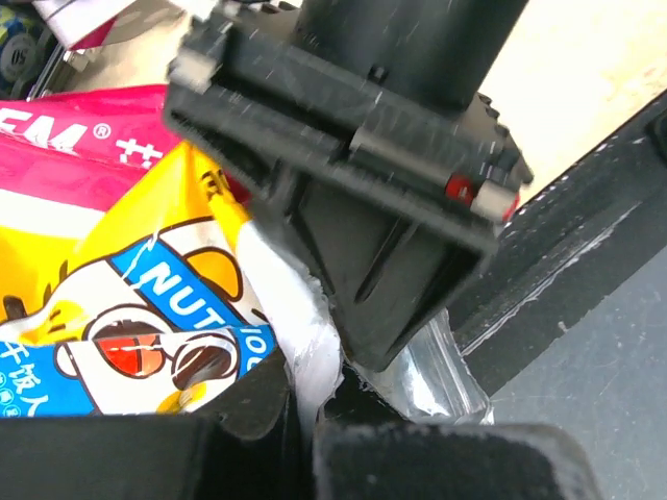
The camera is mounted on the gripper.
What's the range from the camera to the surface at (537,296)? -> 0.365 meters.
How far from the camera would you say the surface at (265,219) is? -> 0.135 meters.
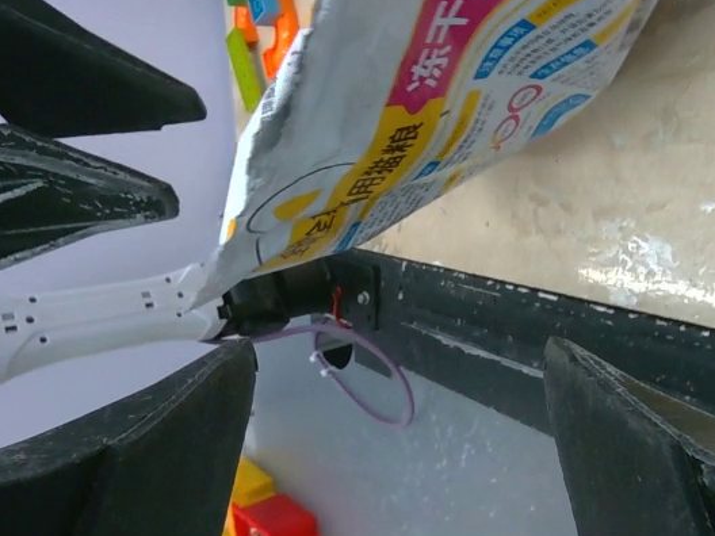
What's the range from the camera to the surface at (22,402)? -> 0.780 meters.
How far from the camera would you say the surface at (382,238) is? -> 0.585 meters.
